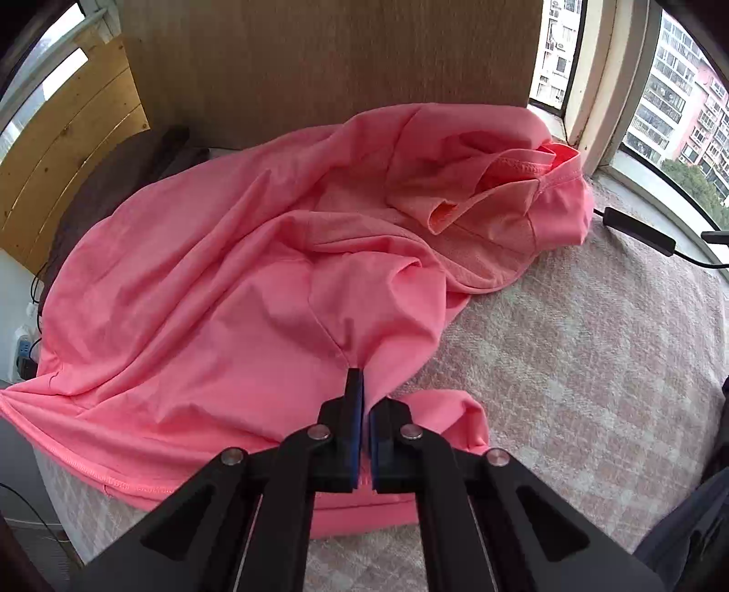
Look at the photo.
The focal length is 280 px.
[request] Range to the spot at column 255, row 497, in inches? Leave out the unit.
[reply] 2.4
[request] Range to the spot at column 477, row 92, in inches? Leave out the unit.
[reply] 4.4
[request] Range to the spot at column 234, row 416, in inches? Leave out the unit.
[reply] 5.0
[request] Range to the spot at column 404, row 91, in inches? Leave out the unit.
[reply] 5.3
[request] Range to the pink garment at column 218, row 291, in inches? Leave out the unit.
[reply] 6.2
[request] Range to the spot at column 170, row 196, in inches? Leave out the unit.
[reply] 7.1
